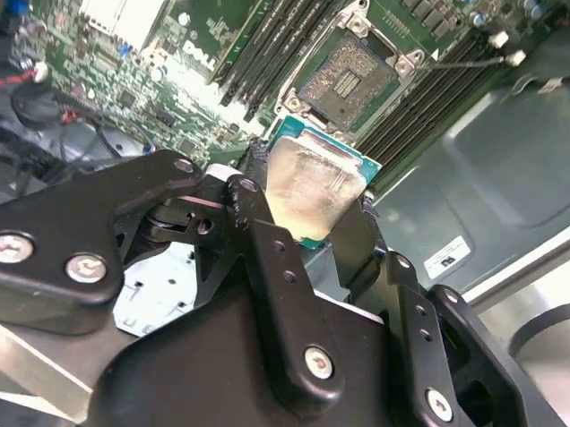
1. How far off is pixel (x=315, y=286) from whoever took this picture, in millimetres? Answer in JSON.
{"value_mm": 337}
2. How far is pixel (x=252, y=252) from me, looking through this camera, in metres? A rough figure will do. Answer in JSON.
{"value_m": 0.08}
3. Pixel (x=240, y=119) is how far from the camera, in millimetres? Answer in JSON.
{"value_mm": 289}
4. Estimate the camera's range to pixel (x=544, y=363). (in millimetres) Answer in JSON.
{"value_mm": 311}
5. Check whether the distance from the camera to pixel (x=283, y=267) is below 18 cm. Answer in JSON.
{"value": true}
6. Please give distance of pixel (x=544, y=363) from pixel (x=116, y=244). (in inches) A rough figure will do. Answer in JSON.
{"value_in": 15}
